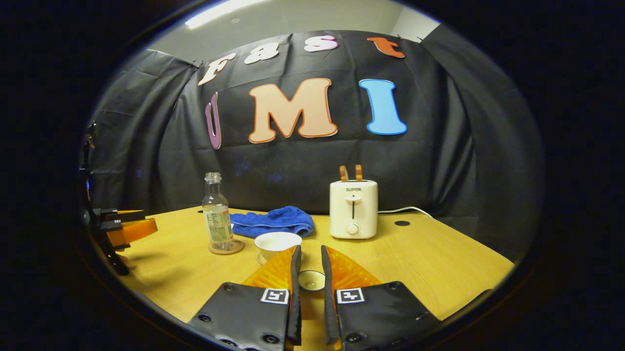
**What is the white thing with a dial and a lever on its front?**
It is a toaster.

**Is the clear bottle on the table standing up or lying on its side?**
The bottle is standing upright.

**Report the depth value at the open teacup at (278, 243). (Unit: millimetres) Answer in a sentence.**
Along the camera's viewing axis, the open teacup at (278, 243) is 279 mm out.

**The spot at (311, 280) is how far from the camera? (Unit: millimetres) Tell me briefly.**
The depth of the spot at (311, 280) is 109 mm.

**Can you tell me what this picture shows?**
A gripper with orange and black fingers reaches over a wooden table holding a bottle, a blue cloth, a white bowl or cup and a toaster, with big colourful letters on a black curtain behind.

